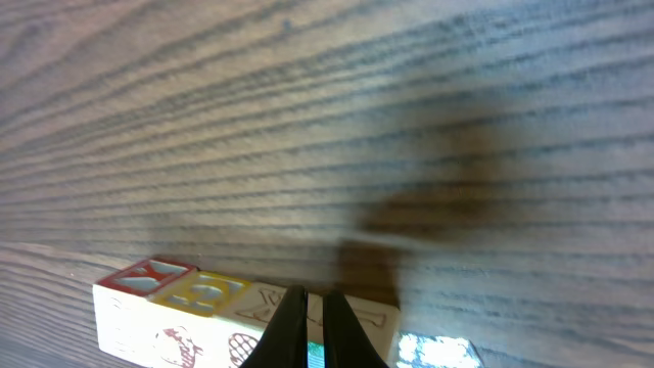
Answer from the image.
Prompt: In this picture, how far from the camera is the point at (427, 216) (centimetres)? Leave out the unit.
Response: 11.1

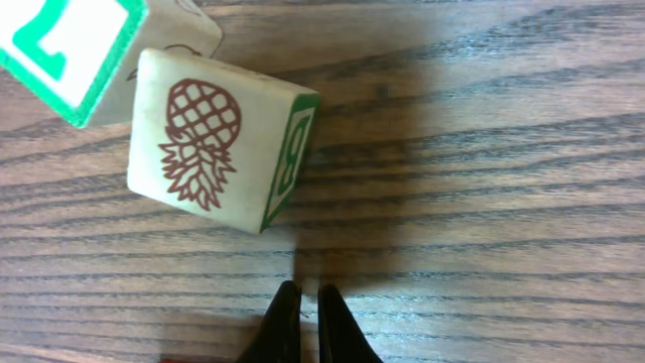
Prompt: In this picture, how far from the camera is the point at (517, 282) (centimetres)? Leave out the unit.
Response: 9.1

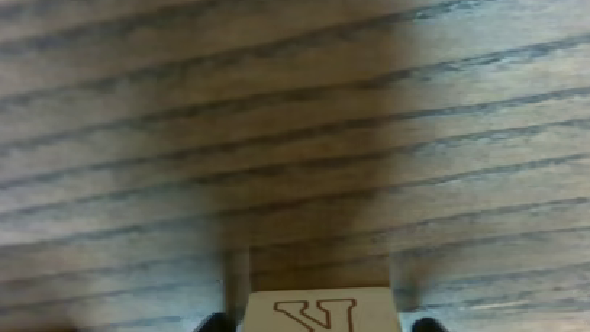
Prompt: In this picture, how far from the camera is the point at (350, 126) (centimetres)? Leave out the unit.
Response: 9.0

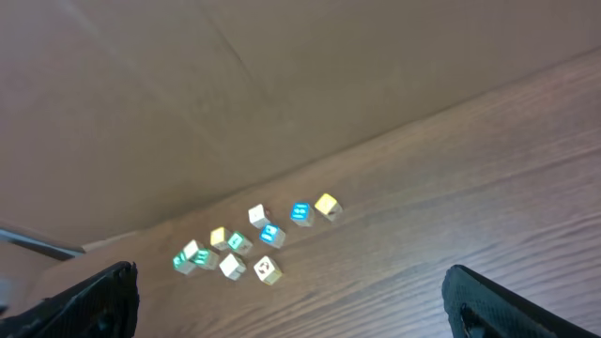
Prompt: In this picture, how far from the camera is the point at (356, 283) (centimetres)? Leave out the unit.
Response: 45.3

